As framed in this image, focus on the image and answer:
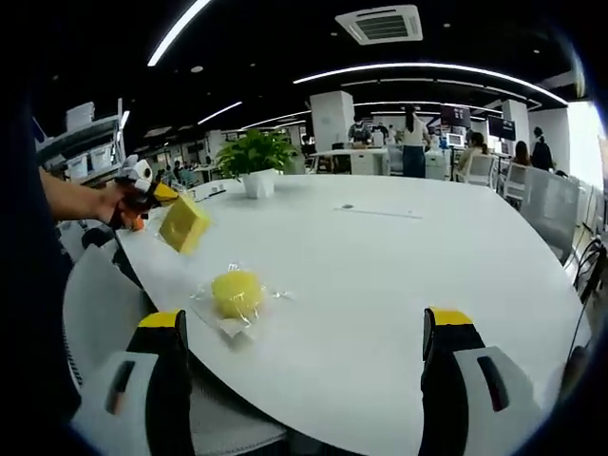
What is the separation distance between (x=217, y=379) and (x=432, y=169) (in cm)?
322.6

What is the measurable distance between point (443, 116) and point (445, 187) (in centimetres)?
245.7

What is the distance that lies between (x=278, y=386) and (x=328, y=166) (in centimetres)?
420.4

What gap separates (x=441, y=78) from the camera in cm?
293.0

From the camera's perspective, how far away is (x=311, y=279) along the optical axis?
340mm

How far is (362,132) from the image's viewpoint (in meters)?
3.977

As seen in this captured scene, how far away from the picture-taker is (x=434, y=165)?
96.55 inches

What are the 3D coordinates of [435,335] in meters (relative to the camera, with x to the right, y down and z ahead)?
(0.061, 0.053, 0.068)

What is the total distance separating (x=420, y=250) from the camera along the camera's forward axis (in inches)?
14.53

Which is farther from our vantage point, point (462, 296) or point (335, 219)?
point (335, 219)

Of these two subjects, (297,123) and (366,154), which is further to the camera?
(297,123)

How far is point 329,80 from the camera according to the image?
399.6cm

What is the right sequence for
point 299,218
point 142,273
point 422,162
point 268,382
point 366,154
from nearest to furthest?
point 268,382
point 142,273
point 299,218
point 422,162
point 366,154

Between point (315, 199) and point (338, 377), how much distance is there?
67.5 centimetres

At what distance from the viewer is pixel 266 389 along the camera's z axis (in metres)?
0.160

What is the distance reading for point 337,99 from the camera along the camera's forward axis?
463.8 cm

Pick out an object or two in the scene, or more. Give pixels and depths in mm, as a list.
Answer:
- white tabletop [400,276]: 307 mm

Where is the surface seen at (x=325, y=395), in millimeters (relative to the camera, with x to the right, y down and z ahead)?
(21, 176, 148)
